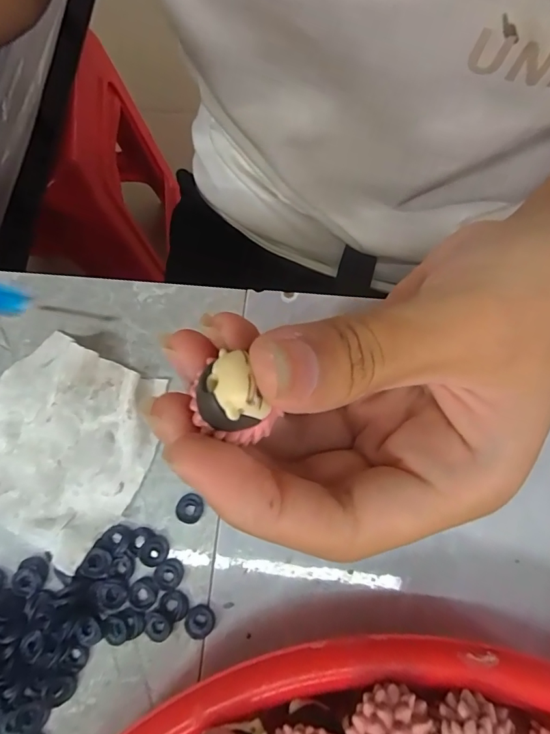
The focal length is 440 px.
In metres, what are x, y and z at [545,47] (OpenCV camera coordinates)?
(0.095, -0.112, 0.153)

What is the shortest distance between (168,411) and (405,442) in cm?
5.8

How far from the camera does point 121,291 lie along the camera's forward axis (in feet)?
0.552

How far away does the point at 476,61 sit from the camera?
0.538 feet

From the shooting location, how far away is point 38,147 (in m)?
0.440

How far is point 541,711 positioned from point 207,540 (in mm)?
99

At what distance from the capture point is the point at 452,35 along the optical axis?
159mm

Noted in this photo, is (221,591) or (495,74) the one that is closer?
(221,591)

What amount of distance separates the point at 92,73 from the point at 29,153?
22.9 cm

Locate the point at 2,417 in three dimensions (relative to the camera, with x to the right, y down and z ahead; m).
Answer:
(-0.096, 0.018, 0.154)

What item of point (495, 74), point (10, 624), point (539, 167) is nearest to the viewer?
point (10, 624)

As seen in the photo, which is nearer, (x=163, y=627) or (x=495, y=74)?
(x=163, y=627)

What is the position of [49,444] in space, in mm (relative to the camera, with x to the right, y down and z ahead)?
(-77, 27, 150)

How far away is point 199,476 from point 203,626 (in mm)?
82

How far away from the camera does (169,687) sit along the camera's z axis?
0.134 m

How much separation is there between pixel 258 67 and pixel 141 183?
0.922m

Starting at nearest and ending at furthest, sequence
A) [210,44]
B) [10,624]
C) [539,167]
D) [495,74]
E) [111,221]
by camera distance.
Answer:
[10,624]
[495,74]
[210,44]
[539,167]
[111,221]

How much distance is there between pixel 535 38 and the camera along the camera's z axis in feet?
0.496

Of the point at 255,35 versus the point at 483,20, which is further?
the point at 255,35

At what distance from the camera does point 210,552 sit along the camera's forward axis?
0.472ft

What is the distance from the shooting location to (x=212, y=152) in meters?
0.353

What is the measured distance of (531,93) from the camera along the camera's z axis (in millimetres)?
170

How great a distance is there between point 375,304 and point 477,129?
10.2 centimetres
